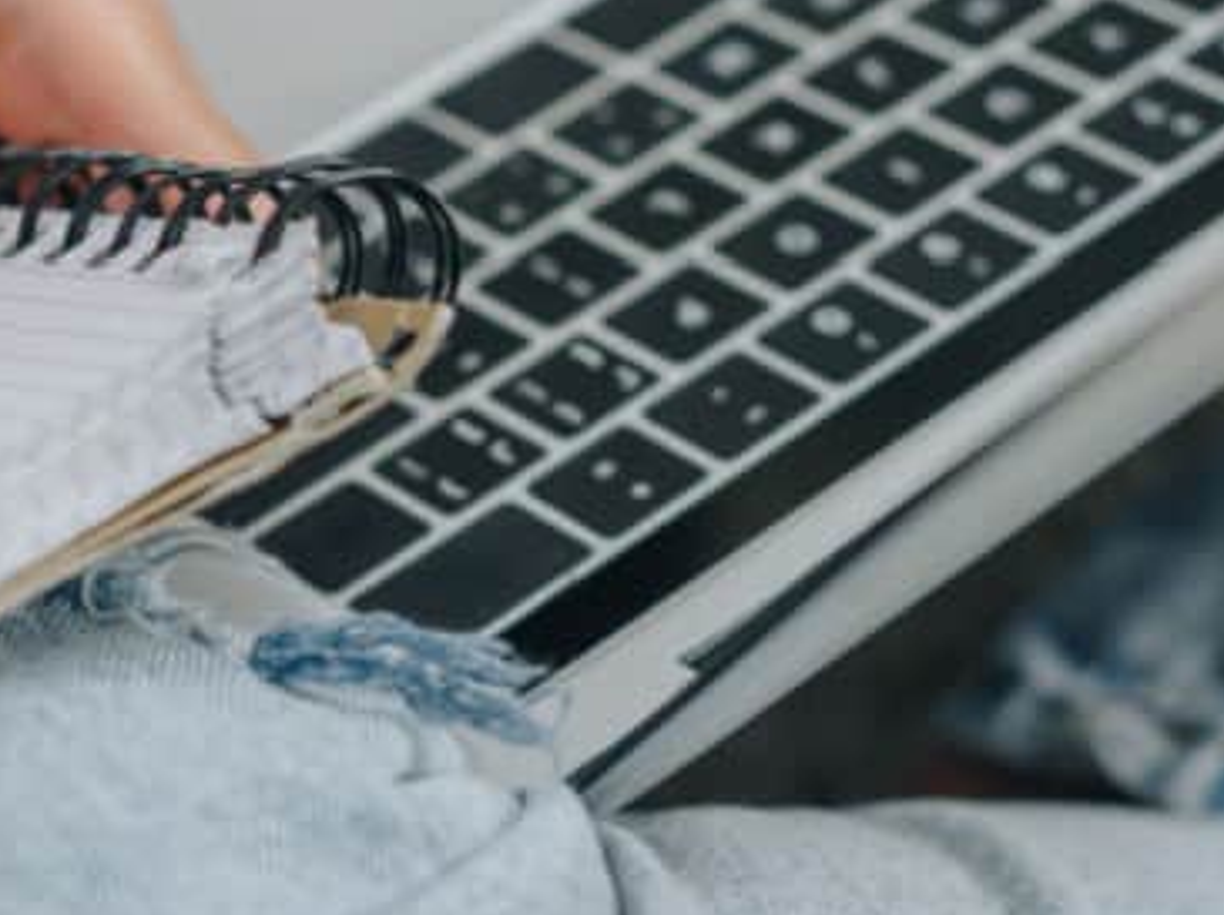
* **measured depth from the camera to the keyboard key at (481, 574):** 23 inches
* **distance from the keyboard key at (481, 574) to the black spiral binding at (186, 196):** 3 inches
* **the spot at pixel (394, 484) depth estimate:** 23 inches
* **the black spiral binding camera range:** 21 inches
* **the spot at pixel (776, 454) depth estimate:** 23 inches
